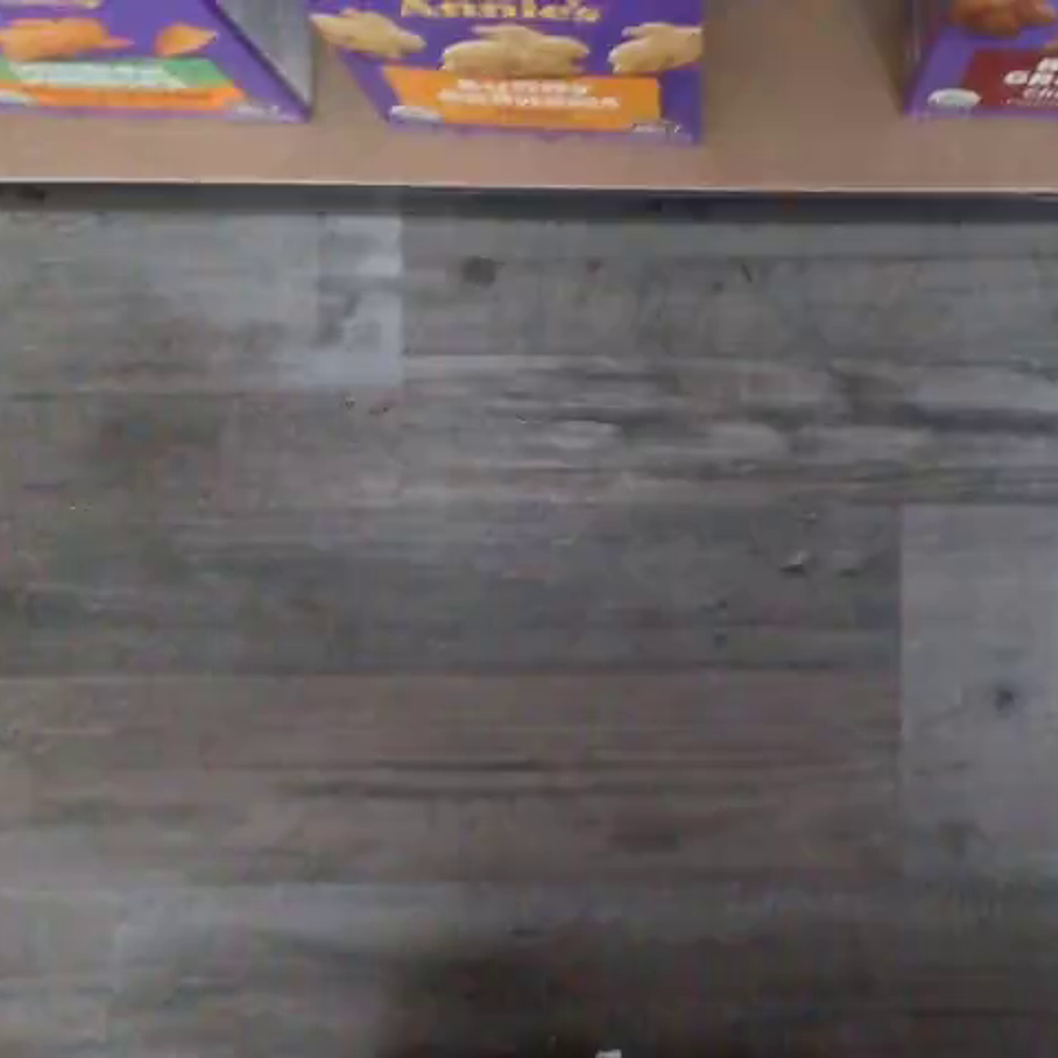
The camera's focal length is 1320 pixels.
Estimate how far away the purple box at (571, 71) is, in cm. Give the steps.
Actual size ≈ 13.3 cm
Endpoints: (353, 71), (699, 71)
Size in pixels = 699 − 353 = 346 px
Distance = focal length × actual size ÷ size in pixels = 1320 × 13.3 ÷ 346 = 50.7 cm
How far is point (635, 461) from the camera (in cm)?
66.0
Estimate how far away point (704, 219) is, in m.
0.663
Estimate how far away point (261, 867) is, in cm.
65.6
